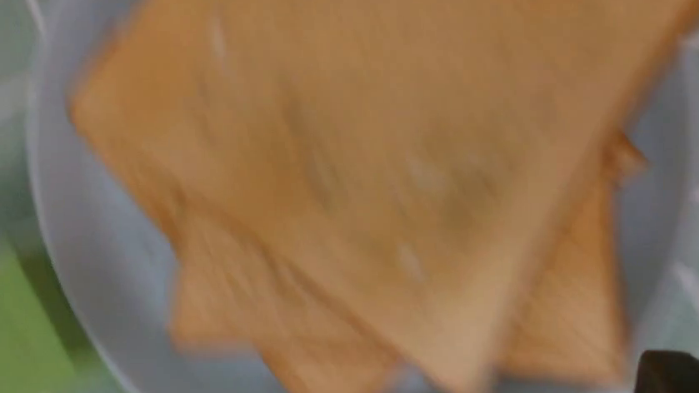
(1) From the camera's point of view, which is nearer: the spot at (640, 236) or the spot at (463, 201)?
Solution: the spot at (463, 201)
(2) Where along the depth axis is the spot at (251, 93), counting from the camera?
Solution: 18.7 cm
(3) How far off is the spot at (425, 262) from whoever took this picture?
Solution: 17.2 cm
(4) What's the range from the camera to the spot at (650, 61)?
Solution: 16.9 cm
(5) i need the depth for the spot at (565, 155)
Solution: 16.9 cm
